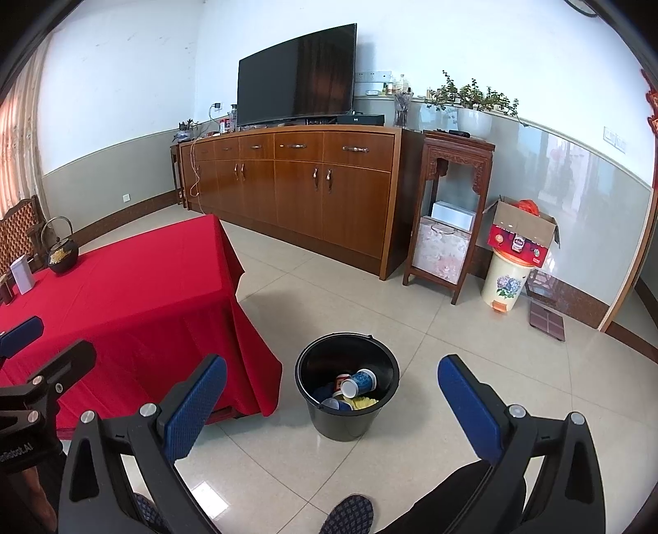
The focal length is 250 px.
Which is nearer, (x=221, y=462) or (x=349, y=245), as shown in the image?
(x=221, y=462)

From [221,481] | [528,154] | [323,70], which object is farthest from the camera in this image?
[323,70]

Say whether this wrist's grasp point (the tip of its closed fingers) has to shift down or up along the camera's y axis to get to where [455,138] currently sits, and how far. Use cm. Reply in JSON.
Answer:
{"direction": "up", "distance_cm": 62.7}

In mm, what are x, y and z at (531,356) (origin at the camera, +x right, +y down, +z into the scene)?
(897, 331, 842)

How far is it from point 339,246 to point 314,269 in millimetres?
189

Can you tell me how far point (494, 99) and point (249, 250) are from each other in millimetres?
1626

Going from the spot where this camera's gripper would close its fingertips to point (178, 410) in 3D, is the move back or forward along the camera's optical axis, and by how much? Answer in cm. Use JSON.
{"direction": "back", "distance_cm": 6.2}

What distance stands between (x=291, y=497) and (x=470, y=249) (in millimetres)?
1142

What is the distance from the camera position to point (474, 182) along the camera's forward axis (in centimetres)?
85.8

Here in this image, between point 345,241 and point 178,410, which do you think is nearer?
point 178,410

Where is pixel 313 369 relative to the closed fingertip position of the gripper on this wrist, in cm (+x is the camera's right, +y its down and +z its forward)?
(-5.1, 19.2, 51.6)

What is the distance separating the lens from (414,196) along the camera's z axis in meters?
1.28

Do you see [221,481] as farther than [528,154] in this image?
No

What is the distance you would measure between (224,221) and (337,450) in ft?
6.57

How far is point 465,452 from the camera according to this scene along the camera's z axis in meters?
0.55

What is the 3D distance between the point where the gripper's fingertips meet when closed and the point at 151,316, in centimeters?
42.2

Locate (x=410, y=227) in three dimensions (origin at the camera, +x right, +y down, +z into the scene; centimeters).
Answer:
(44.9, -32.4, 138.6)

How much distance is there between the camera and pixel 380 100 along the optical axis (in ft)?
4.04

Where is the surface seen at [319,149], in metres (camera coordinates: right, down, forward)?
(-0.069, -0.702, 1.181)

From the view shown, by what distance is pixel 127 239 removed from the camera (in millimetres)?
671

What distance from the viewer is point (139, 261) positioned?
0.53 metres

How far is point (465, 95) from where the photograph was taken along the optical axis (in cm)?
75.9

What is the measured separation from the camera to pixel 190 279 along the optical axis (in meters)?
0.46

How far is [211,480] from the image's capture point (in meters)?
0.47

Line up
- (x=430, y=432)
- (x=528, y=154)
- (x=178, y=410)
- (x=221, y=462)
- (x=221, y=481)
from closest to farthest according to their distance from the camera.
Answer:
(x=178, y=410) → (x=221, y=481) → (x=221, y=462) → (x=430, y=432) → (x=528, y=154)

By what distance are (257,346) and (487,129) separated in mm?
1234

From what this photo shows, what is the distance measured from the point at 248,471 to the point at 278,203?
1452 mm
